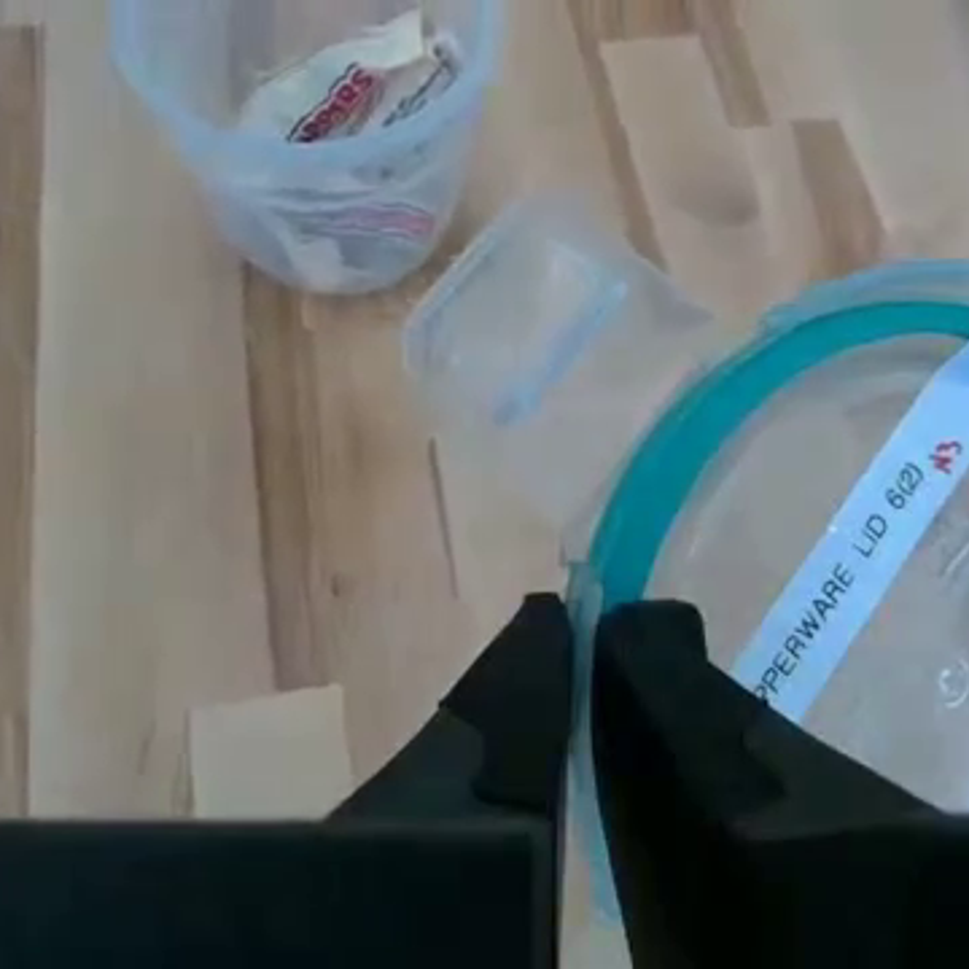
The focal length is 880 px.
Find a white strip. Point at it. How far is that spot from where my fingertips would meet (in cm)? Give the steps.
Where the fingertips would meet: pixel (583, 636), depth ≈ 10.9 cm
White strip: pixel (816, 617), depth ≈ 11.4 cm
Ahead = object depth - fingertip depth = 11.4 - 10.9 = 0.5 cm
Right of the fingertips ≈ 3.1 cm
Down from the fingertips ≈ -0.1 cm
Straight-line distance = √(ahead² + right² + down²) = √(0.5² + 3.1² + (-0.1)²) = 3.1 cm
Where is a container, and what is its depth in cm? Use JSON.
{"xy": [332, 211], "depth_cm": 25.2}
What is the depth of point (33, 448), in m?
0.270
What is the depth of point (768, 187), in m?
0.325
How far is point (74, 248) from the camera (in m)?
0.299
